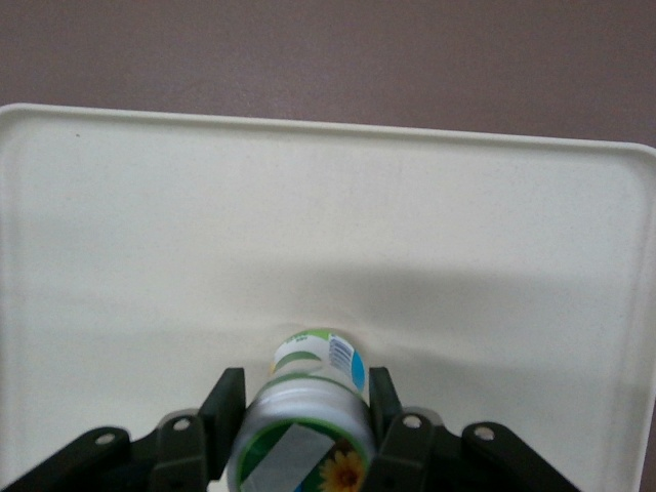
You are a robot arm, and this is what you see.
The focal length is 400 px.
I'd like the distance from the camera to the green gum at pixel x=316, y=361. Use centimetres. About 17.5 centimetres.
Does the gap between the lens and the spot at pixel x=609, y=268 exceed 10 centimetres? Yes.
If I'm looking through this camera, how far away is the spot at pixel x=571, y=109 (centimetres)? About 21.1 centimetres.
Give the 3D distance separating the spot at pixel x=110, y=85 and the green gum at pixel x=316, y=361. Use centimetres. About 19.0 centimetres.
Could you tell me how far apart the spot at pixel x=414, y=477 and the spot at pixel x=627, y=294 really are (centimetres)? About 20.7 centimetres.
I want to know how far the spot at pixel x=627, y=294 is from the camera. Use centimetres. About 22.0 centimetres.
